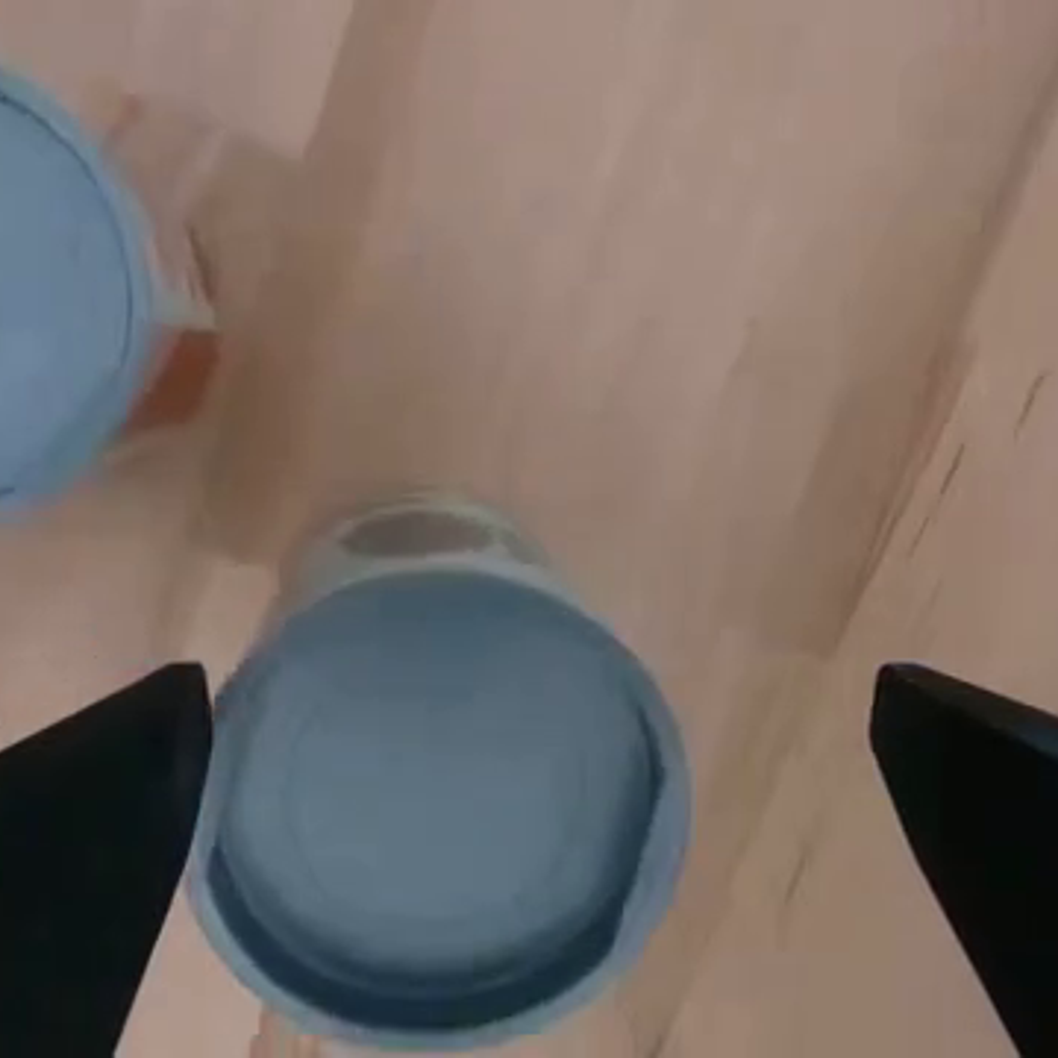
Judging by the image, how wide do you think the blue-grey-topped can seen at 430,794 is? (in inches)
approximately 2.5 in
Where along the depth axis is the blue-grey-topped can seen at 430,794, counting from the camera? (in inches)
approximately 4.9 in
